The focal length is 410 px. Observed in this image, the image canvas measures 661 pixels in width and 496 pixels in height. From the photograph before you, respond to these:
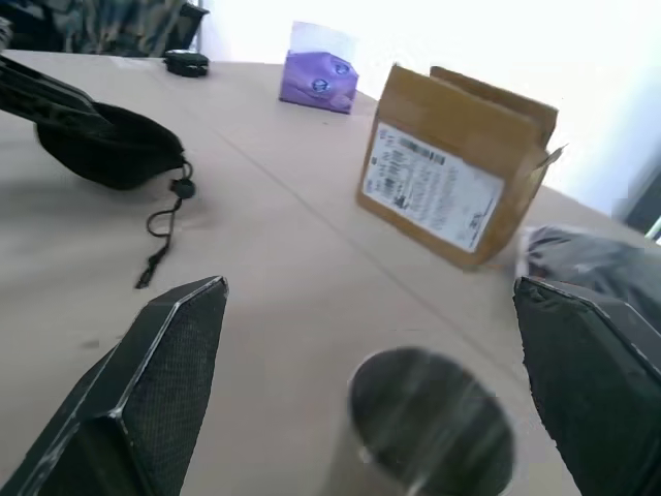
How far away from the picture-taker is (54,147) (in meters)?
0.285

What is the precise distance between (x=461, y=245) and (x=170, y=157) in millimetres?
249

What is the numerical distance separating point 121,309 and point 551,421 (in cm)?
22.6

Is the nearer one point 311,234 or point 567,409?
point 567,409

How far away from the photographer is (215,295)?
0.304 feet

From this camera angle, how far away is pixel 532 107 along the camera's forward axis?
1.080ft

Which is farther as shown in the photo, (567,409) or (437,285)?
(437,285)

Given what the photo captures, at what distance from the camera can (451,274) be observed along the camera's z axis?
33.7 centimetres

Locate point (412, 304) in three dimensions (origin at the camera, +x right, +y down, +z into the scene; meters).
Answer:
(0.063, 0.040, 0.295)

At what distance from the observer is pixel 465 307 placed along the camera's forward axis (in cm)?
30.4

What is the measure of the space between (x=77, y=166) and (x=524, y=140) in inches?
12.67

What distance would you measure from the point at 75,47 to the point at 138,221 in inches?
34.98

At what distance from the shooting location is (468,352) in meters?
0.265

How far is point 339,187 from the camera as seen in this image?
421 mm

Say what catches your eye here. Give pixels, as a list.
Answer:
- cup [429, 424]

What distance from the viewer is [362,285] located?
30.0cm

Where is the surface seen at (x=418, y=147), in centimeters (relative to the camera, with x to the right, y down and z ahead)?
(7.7, -8.5, 33.6)

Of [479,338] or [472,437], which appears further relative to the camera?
[479,338]
